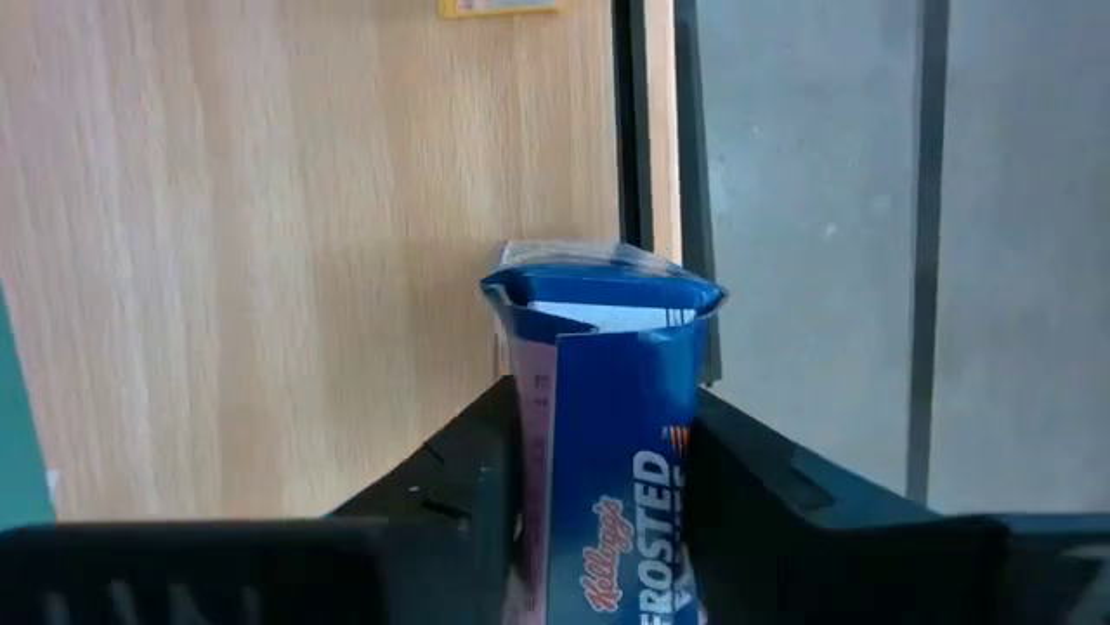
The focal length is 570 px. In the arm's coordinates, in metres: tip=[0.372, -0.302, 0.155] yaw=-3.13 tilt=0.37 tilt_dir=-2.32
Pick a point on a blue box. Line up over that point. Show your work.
Blue box: at (599, 453)
Spot straight below the gripper: (510, 335)
Offset right in the picture ≈ -0.013 m (measured parallel to the ground, though from here the point appears right of the landing spot)
Offset up in the picture ≈ 0.002 m
Picture right, in the arm's axes = (cos(yaw), sin(yaw)) = (cos(-3.13), sin(-3.13)) = (-1.000, -0.012)
Picture up, in the arm's axes = (-sin(yaw), cos(yaw)) = (0.012, -1.000)
Move = offset right × picture right + offset up × picture up = -0.013 × (-1.000, -0.012) + 0.002 × (0.012, -1.000) = (0.013, -0.002) m
Target = tip + move = (0.372, -0.302) + (0.013, -0.002) = (0.385, -0.304) m
Distance to move = √(0.013² + (-0.002)²) = 0.013 m
Lined up before the move (within 0.02 m)? 0.013 < 0.02, so yes
